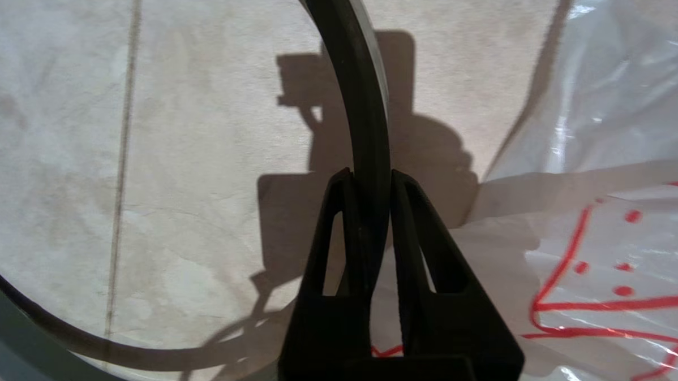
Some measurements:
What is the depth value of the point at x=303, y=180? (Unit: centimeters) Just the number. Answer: 18.5
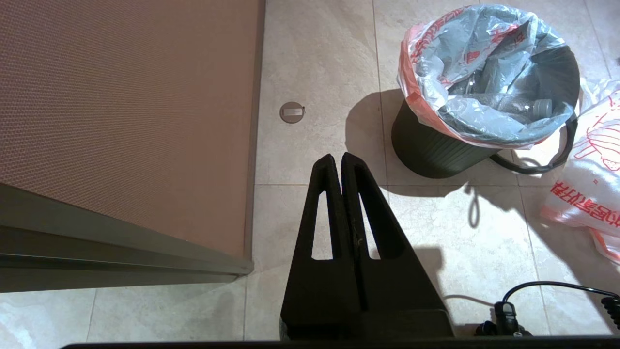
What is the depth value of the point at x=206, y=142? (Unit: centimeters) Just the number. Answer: 40.6
